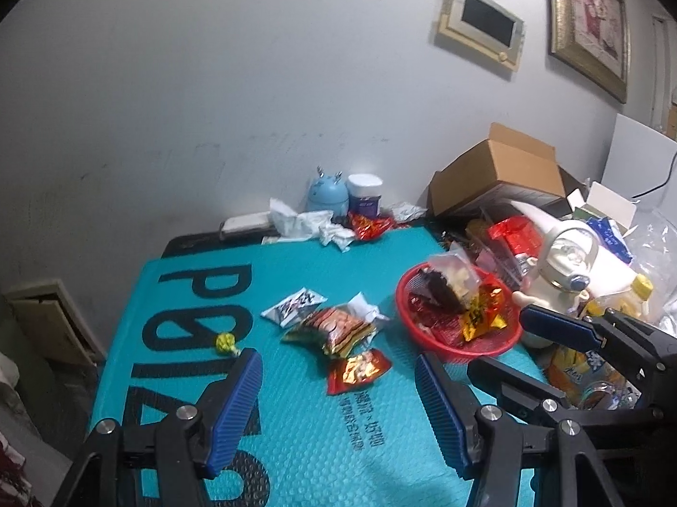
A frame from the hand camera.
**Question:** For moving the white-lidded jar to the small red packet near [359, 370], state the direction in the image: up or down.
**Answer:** Down

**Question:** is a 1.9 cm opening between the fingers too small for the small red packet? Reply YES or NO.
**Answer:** YES

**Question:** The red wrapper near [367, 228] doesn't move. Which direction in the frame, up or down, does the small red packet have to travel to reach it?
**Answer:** Up

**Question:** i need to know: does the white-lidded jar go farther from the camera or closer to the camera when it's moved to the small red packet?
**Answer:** Closer

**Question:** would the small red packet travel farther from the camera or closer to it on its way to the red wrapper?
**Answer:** Farther

